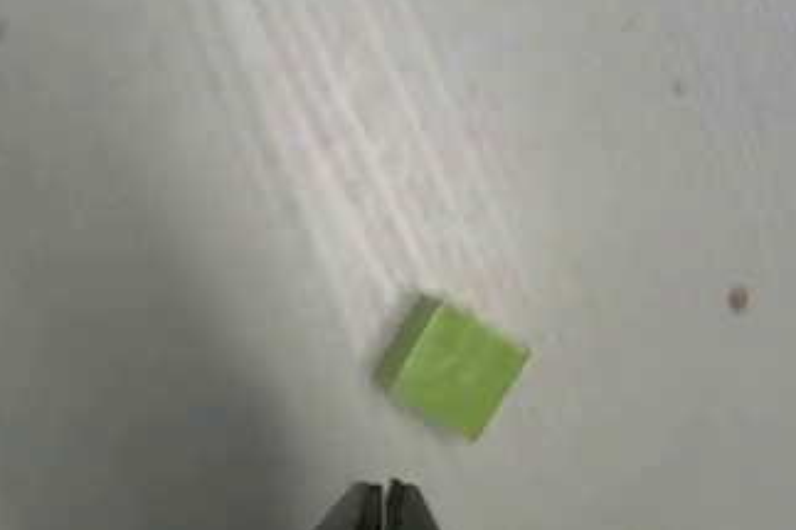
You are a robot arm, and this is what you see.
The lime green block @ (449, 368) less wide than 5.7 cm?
Yes.

